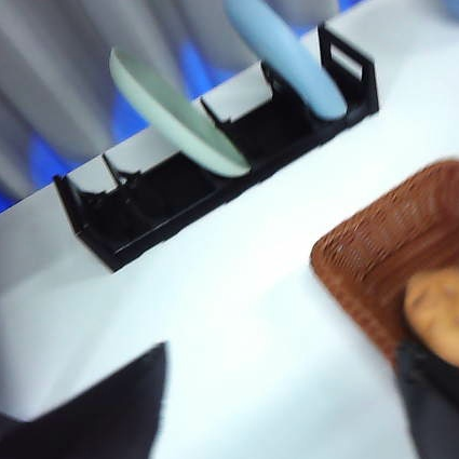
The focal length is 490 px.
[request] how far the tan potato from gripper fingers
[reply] Roughly 30.2 cm
